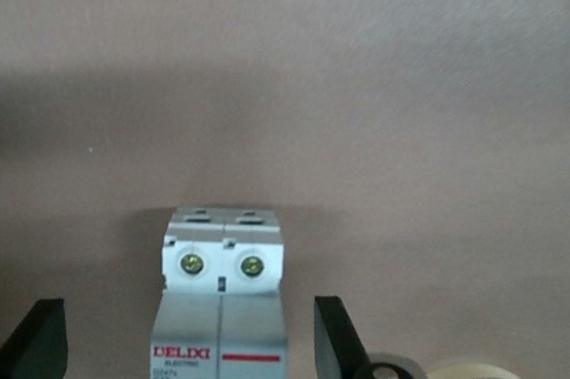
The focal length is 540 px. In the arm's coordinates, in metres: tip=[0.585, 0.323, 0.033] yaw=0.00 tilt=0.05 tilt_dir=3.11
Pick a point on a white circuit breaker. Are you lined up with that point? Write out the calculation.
White circuit breaker: pixel (218, 341)
Going straight down, the gripper lands at: (188, 316)
Gap right in the picture: about 0.010 m
Gap up in the picture: about 0.005 m, after correcting for the viewing angle (in raw pixels, the point is below the landing spot)
Picture right, in the arm's axes = (cos(yaw), sin(yaw)) = (cos(0.00), sin(0.00)) = (1.000, 0.000)
Picture up, in the arm's axes = (-sin(yaw), cos(yaw)) = (0.000, 1.000)
Move = gap right * picture right + gap up * picture up = 0.010 * (1.000, 0.000) + 0.005 * (0.000, 1.000) = (0.010, 0.005) m
Target = tip + move = (0.585, 0.323) + (0.010, 0.005) = (0.595, 0.328) m
Distance to move = sqrt(0.010^2 + 0.005^2) = 0.011 m
Lined up (within 0.02 m)? 0.011 < 0.02, so yes
